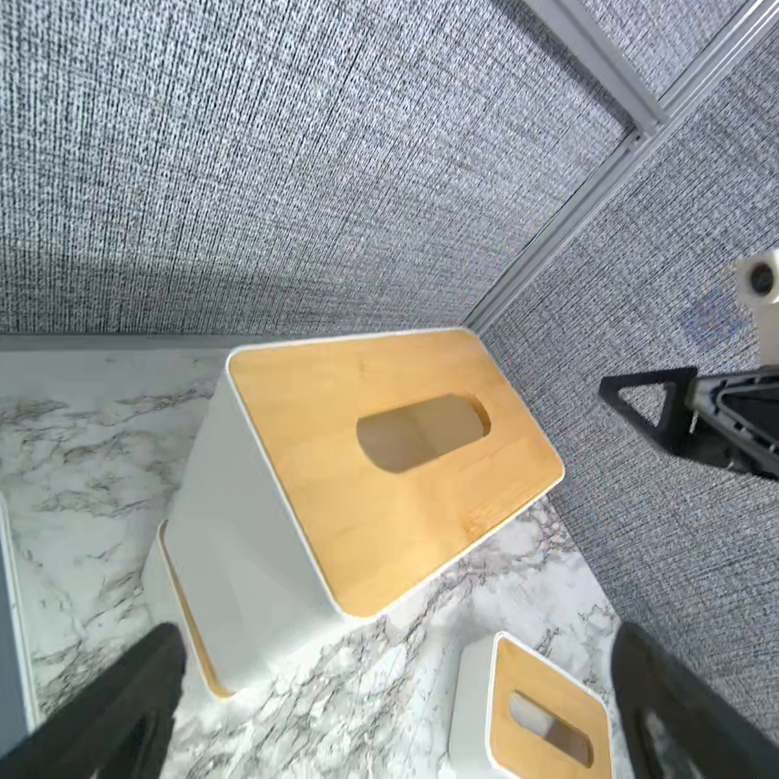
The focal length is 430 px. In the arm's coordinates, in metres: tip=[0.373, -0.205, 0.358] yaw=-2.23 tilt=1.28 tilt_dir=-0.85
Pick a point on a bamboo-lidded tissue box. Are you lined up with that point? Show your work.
Bamboo-lidded tissue box: pixel (372, 447)
Spot straight below the gripper: (130, 776)
Offset right in the picture ≈ 0.029 m
Offset up in the picture ≈ 0.101 m
Picture right, in the arm's axes = (cos(yaw), sin(yaw)) = (cos(-2.23), sin(-2.23)) = (-0.612, -0.790)
Picture up, in the arm's axes = (-sin(yaw), cos(yaw)) = (0.790, -0.612)
Move = offset right × picture right + offset up × picture up = 0.029 × (-0.612, -0.790) + 0.101 × (0.790, -0.612) = (0.062, -0.085) m
Goal = tip + move = (0.373, -0.205) + (0.062, -0.085) = (0.435, -0.290) m
Distance to move = √(0.062² + (-0.085)²) = 0.105 m
Lined up (within 0.02 m)? 0.105 ≥ 0.02, so no
